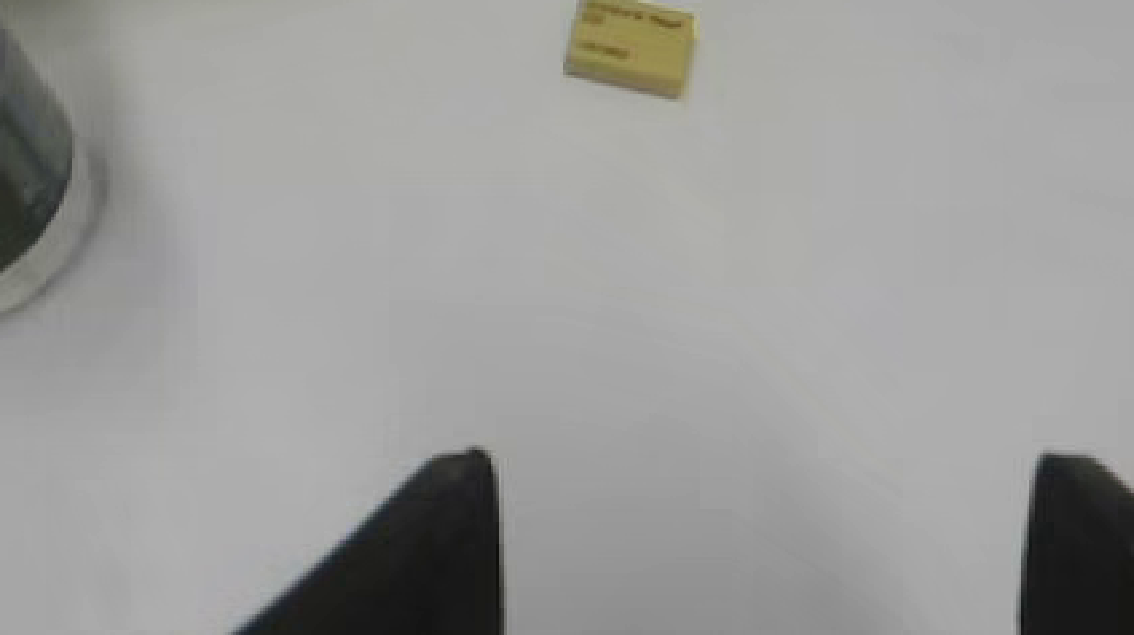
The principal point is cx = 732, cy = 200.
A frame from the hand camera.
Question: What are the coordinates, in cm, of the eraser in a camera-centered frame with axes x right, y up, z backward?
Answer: -2.6, 3.9, -34.3

